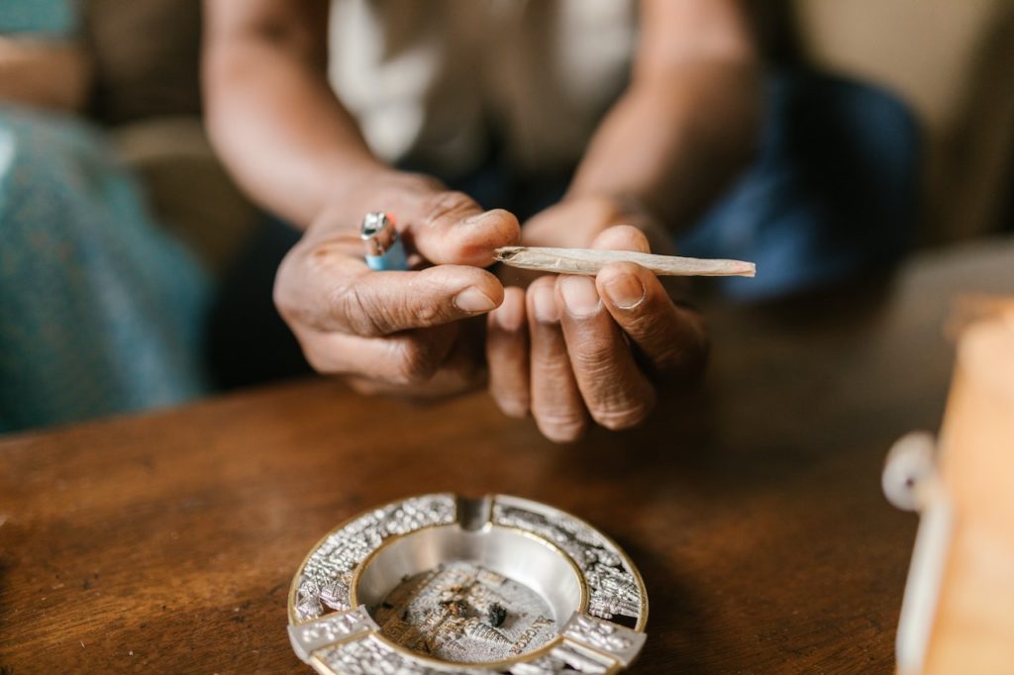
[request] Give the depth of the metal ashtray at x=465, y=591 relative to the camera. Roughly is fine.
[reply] 39 centimetres.
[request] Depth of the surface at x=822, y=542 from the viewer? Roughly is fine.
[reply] 43 centimetres.
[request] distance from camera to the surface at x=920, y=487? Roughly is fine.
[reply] 30 centimetres.
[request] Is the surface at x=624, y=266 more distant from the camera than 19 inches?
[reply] Nope.
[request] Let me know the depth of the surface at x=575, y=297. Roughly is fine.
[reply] 41 centimetres.
